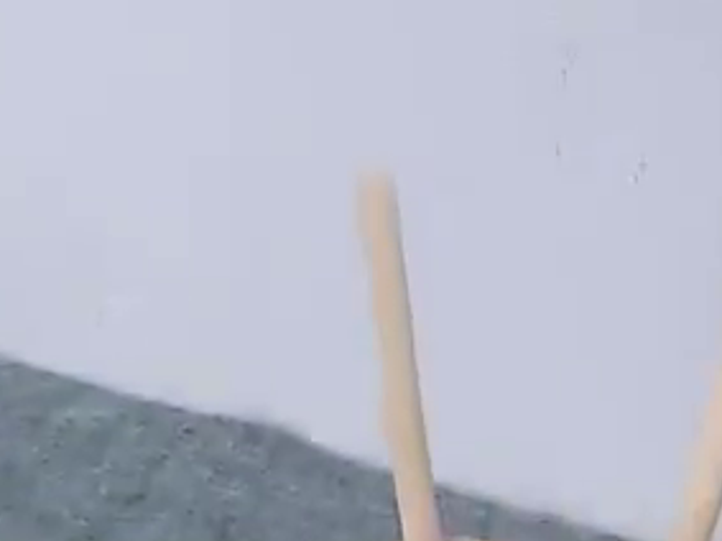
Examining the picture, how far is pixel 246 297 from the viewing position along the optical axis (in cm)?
39.8

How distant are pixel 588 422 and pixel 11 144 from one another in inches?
8.59

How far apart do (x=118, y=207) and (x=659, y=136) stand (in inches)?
7.58

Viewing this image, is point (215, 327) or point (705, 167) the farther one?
point (215, 327)

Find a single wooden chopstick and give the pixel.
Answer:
(419, 516)

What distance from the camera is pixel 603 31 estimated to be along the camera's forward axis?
28.7 cm

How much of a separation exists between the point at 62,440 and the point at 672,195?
9.73 inches

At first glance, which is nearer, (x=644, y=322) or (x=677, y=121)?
(x=677, y=121)

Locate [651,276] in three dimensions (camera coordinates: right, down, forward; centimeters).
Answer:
(8.2, 0.2, 31.9)

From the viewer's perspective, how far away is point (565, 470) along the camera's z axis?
1.230 ft

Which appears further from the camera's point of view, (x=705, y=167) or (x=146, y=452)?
(x=146, y=452)

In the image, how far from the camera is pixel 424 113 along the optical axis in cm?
32.4

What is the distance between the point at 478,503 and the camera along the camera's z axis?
386mm

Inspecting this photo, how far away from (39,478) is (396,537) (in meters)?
0.135

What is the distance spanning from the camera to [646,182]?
0.999ft

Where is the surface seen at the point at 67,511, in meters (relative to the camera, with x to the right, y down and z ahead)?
(-0.103, 0.084, 0.403)

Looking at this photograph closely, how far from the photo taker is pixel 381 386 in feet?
1.242

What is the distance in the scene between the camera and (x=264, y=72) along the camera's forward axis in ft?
1.120
